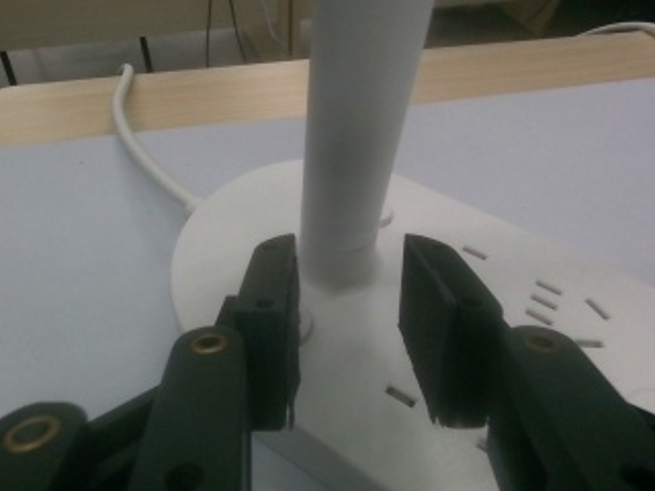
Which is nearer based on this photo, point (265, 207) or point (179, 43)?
point (265, 207)

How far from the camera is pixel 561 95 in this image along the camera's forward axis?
0.275 m

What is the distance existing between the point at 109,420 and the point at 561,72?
379 millimetres

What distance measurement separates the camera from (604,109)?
0.877ft

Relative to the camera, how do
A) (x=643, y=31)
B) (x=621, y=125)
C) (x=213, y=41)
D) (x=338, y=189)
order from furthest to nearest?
(x=213, y=41) > (x=643, y=31) > (x=621, y=125) > (x=338, y=189)

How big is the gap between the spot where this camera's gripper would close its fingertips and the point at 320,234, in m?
0.013

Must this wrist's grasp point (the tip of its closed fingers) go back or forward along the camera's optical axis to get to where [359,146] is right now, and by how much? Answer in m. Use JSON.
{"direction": "back", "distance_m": 0.017}

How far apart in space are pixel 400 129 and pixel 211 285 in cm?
7.0

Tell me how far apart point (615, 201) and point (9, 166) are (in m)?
0.285

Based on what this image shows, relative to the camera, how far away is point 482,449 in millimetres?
106

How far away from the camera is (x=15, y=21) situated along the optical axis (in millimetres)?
1047

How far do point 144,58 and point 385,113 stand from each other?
143.7 cm

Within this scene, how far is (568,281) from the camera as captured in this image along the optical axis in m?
0.142

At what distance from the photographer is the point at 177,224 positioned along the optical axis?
0.185 m

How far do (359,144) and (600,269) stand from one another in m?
0.100

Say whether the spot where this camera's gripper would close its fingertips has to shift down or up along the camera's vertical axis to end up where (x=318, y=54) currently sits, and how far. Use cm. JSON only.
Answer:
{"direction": "up", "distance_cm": 4.5}

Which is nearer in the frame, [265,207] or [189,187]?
[265,207]

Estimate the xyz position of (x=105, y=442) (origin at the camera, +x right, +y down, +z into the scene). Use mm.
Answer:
(-32, 28, 62)

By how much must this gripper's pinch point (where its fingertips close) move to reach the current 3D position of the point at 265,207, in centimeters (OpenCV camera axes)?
(-2.6, -2.1, 3.9)

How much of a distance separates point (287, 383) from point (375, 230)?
0.056 metres

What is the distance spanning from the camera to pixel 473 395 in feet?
0.256

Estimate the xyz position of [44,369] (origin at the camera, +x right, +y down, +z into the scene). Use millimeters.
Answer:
(-93, 41, 141)

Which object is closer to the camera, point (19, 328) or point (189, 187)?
point (19, 328)

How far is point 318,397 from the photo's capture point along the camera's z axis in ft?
0.364

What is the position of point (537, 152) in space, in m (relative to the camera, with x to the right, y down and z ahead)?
(0.109, -0.048, 0.235)

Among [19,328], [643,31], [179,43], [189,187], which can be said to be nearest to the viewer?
[19,328]

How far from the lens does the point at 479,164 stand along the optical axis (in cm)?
22.5
